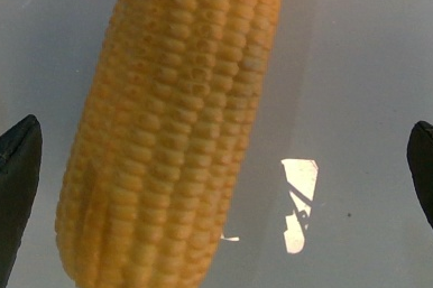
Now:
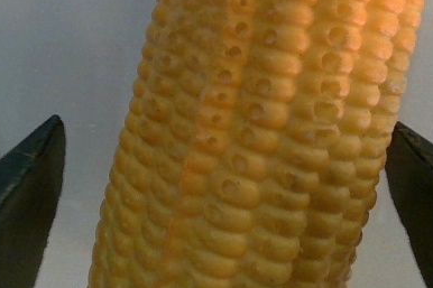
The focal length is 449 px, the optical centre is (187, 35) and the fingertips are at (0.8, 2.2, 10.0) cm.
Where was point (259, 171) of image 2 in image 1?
[160, 109]
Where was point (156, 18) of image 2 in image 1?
[110, 22]
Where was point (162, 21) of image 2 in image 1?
[113, 23]
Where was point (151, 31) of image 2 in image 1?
[107, 30]
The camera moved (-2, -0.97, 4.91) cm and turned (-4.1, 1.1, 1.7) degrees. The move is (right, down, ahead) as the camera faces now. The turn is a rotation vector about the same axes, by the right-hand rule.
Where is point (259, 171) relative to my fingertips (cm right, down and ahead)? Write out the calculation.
In image 1: (160, 109)
Lens distortion: small
Corrected for the turn = (160, 109) rotated by (4.1, -1.1, -1.7) degrees = (153, 77)
Shift in x = 153 − 259 = -106 px
Pixels from centre = 153 − 187 = -34 px
Depth = (focal length × move right − pixels from centre × move ahead) / shift = (449 × (-2) − (-34) × 4.91) / (-106) = (-898 − (-166.94)) / (-106) = -731.06 / (-106) = 6.9 cm
Right of the camera = (x − centre x) × depth / focal length = (259 − 187) × 6.9 / 449 = 1.1 cm
Down from the camera = (y − centre y) × depth / focal length = (171 − 35) × 6.9 / 449 = 2.1 cm
From the fingertips = (right, down, depth) − fingertips = (1.1, 2.1, 6.9) − (0.8, 2.2, 10.0) = (0.3, -0.1, -3.1) cm
Is that point where the fingertips would close? maybe
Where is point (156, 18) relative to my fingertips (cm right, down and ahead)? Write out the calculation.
In image 1: (110, 22)
Lens distortion: small
Corrected for the turn = (110, 22) rotated by (4.1, -1.1, -1.7) degrees = (100, -8)
Shift in x = 100 − 156 = -56 px
Pixels from centre = 100 − 187 = -87 px
Depth = (focal length × move right − pixels from centre × move ahead) / shift = (449 × (-2) − (-87) × 4.91) / (-56) = (-898 − (-427.17)) / (-56) = -470.83 / (-56) = 8.4 cm
Right of the camera = (x − centre x) × depth / focal length = (156 − 187) × 8.4 / 449 = -0.6 cm
Down from the camera = (y − centre y) × depth / focal length = (18 − 35) × 8.4 / 449 = -0.3 cm
From the fingertips = (right, down, depth) − fingertips = (-0.6, -0.3, 8.4) − (0.8, 2.2, 10.0) = (-1.4, -2.5, -1.6) cm
Is that point where the fingertips would close? no
